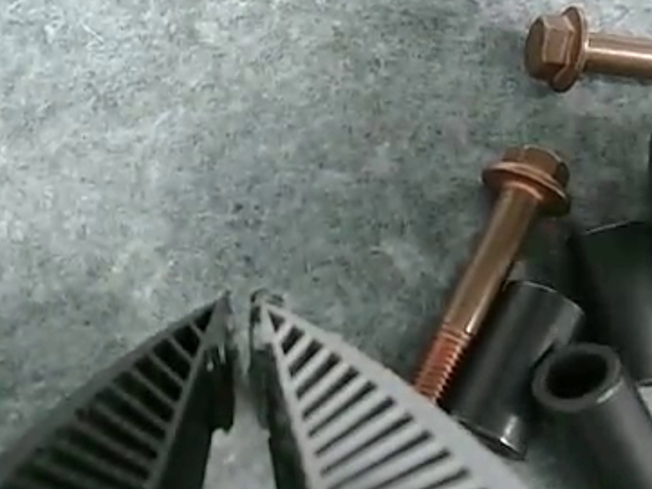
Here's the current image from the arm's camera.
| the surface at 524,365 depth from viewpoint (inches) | 6.6 |
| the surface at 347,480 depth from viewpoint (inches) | 3.6 |
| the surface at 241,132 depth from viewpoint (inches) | 7.7 |
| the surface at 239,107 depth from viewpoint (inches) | 7.8 |
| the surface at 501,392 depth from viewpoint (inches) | 6.5 |
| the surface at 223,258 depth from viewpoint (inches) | 7.2 |
